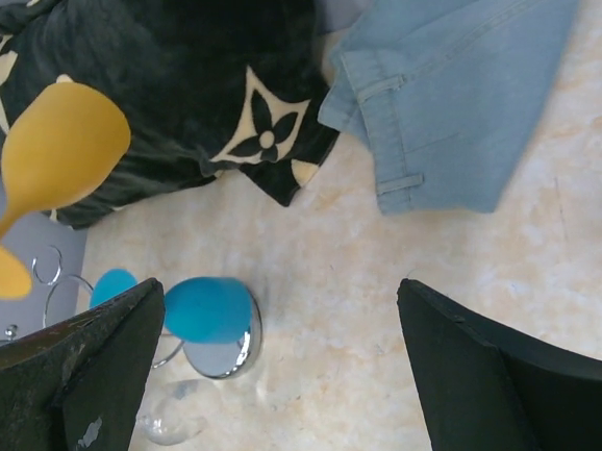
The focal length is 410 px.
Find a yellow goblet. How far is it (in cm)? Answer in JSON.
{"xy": [68, 141], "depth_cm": 30.6}
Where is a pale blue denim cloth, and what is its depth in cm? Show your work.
Location: (447, 65)
Opposite edges: (327, 95), (547, 95)
Size in the image = 547 - 327 = 220 px
True size ≈ 24.7 cm
Depth = focal length * true size / size in the image = 410 * 24.7 / 220 = 46.0 cm
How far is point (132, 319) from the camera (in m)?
0.117
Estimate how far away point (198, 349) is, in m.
0.607
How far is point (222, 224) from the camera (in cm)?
64.6
